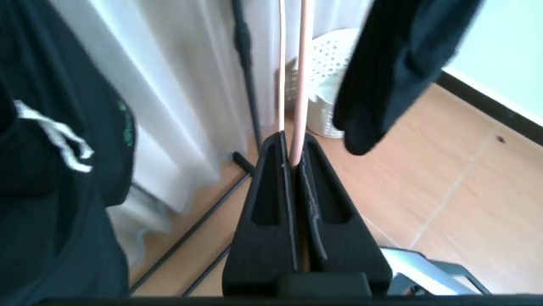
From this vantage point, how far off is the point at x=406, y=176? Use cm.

around 124.0 cm

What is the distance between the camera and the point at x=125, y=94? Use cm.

around 64.7 cm

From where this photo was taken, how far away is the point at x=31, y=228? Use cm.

around 32.3 cm

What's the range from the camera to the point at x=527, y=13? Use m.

around 1.009 m

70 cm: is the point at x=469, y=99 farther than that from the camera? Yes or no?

yes

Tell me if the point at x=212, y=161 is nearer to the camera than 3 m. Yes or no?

yes

